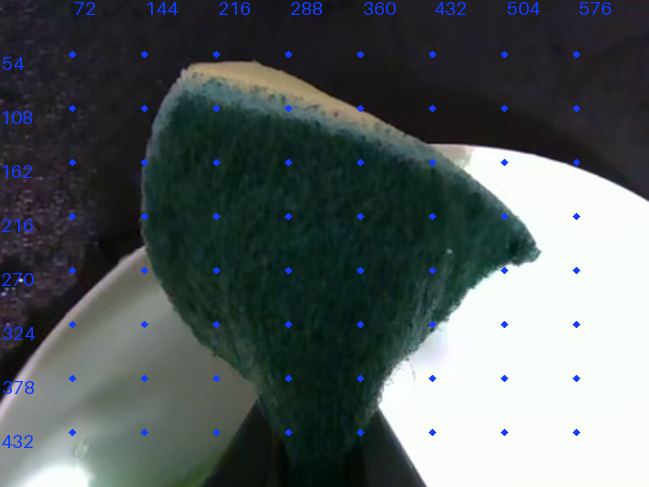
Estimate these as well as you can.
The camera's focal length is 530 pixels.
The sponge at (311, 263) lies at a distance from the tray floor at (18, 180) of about 2.8 in.
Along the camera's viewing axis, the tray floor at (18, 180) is 4.2 in out.
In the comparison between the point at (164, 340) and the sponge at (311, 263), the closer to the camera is the sponge at (311, 263).
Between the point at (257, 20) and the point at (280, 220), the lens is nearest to the point at (280, 220).
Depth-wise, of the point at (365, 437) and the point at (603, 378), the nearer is the point at (365, 437).
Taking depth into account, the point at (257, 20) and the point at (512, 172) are 2.5 in apart.
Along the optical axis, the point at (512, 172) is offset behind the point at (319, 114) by 1.7 in.
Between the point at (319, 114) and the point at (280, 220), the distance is 0.6 in.
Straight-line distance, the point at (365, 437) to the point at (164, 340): 2.1 in.
